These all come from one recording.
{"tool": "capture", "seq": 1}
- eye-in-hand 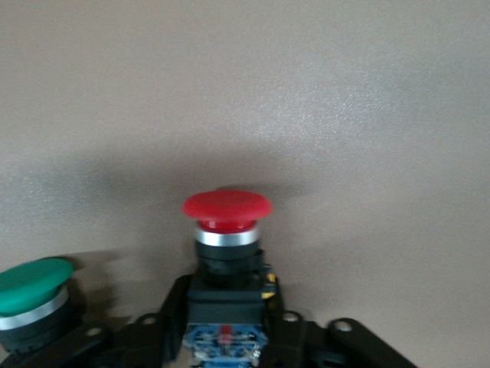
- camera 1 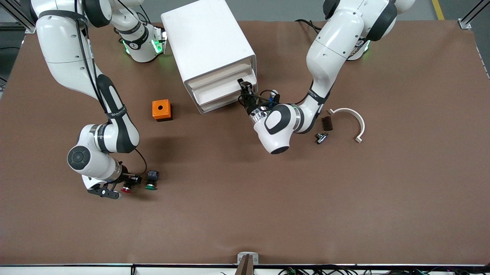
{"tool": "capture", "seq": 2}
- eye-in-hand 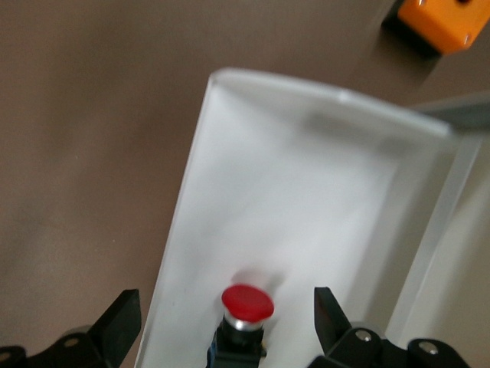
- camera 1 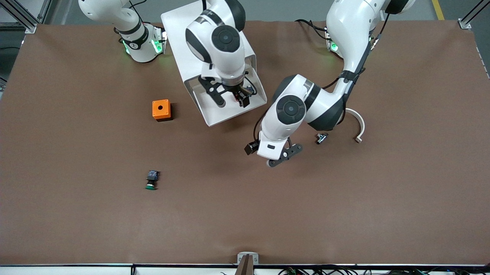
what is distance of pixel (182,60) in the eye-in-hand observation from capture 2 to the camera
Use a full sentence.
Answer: Pixel (182,60) in the eye-in-hand observation from capture 2 sits 340 mm from the camera.
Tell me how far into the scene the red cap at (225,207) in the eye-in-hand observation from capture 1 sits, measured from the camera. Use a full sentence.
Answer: The image puts the red cap at (225,207) in the eye-in-hand observation from capture 1 at a depth of 128 mm.
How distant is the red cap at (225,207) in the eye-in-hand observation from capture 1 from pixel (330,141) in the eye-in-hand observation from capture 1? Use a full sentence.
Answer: Between pixel (330,141) in the eye-in-hand observation from capture 1 and the red cap at (225,207) in the eye-in-hand observation from capture 1, the distance is 63 mm.
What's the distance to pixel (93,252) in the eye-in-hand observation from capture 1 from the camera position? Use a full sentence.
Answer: The image puts pixel (93,252) in the eye-in-hand observation from capture 1 at a depth of 156 mm.
